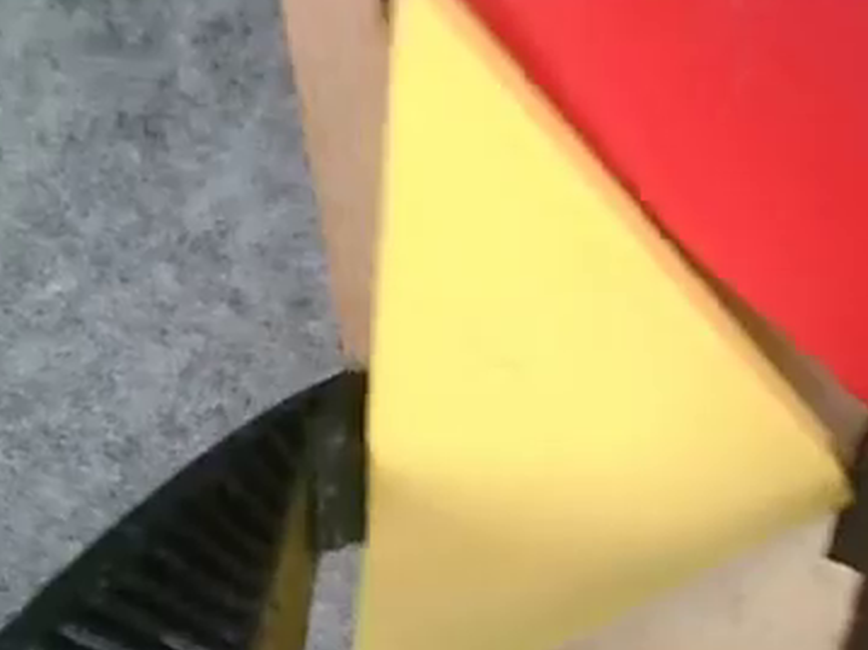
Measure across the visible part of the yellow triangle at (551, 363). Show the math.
Actual size ≈ 4.3 cm
Opposite edges: (371, 353), (784, 376)
Size in pixels = √((784 - 371)² + (376 - 353)²) = 414 px
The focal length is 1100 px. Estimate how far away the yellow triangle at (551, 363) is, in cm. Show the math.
Depth = focal length · actual size / size in pixels = 1100 · 4.3 / 414 = 11.4 cm
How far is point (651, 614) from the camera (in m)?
0.14
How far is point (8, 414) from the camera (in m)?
0.15
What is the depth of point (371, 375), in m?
0.11
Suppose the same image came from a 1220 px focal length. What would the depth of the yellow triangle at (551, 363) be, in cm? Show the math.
Depth = focal length · actual size / size in pixels = 1220 · 4.3 / 414 = 12.7 cm
